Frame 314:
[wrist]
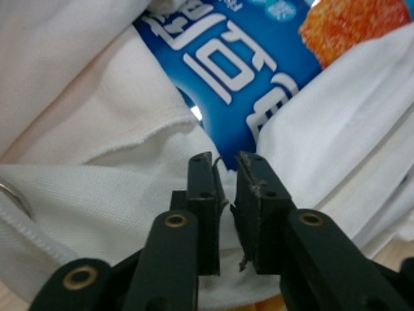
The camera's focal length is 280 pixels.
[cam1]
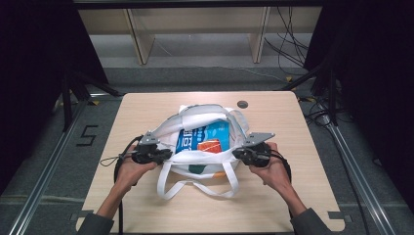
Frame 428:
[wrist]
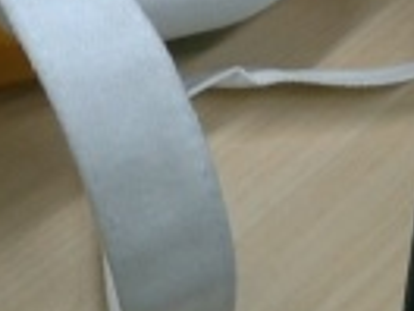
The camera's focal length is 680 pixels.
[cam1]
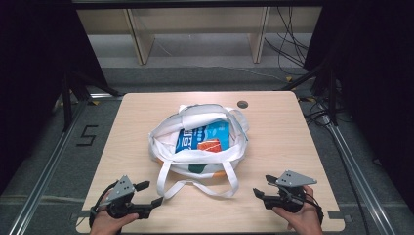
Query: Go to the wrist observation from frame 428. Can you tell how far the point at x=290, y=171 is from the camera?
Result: About 226 mm
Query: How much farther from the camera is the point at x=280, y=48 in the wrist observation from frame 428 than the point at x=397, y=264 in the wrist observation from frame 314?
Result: 98 mm
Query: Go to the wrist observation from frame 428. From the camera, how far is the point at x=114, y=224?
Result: About 113 mm
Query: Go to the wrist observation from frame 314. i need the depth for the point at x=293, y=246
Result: About 62 mm
